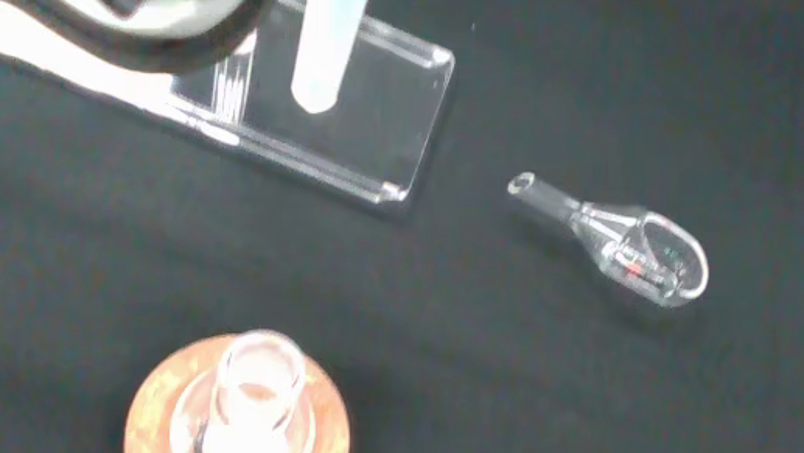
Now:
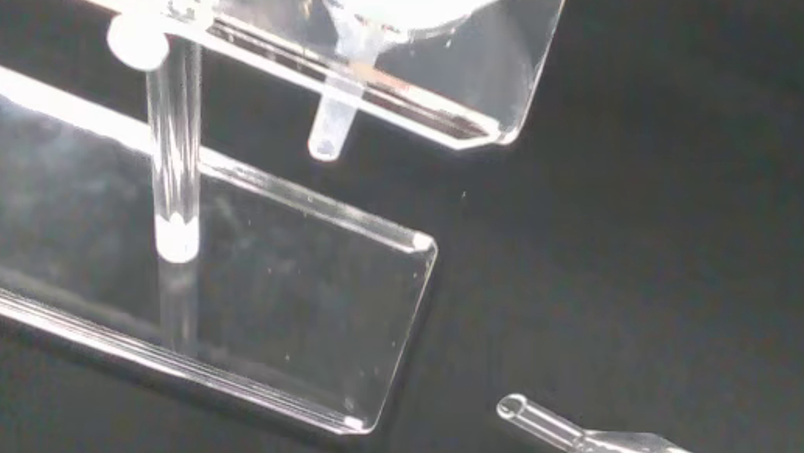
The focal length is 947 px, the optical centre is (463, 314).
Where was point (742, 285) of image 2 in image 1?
[709, 110]
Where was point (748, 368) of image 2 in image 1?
[715, 173]
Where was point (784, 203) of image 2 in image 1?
[743, 48]
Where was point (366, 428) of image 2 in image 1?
[398, 196]
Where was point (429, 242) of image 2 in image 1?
[447, 56]
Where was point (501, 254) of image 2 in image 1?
[506, 72]
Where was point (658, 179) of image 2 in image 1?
[637, 22]
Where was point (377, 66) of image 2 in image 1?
out of view
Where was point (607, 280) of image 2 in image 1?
[596, 99]
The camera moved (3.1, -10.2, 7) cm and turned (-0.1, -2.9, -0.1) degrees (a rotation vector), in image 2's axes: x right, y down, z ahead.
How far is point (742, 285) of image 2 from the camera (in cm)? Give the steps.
Match in image 1: (709, 110)
Lens distortion: small
Corrected for the turn = (709, 110) rotated by (0.1, 2.9, 0.1) degrees = (761, 106)
Shift in y = 106 - 285 = -179 px
Pixels from centre = 106 - 314 = -208 px
Depth = (focal length * move down - pixels from centre * move ahead) / shift = (947 * (-10.2) - (-208) * 7) / (-179) = (-9659.4 - (-1456)) / (-179) = -8203.4 / (-179) = 45.8 cm
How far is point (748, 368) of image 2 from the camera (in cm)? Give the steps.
Match in image 1: (715, 173)
Lens distortion: small
Corrected for the turn = (715, 173) rotated by (0.1, 2.9, 0.1) degrees = (767, 170)
Shift in y = 170 - 368 = -198 px
Pixels from centre = 170 - 314 = -144 px
Depth = (focal length * move down - pixels from centre * move ahead) / shift = (947 * (-10.2) - (-144) * 7) / (-198) = (-9659.4 - (-1008)) / (-198) = -8651.4 / (-198) = 43.7 cm
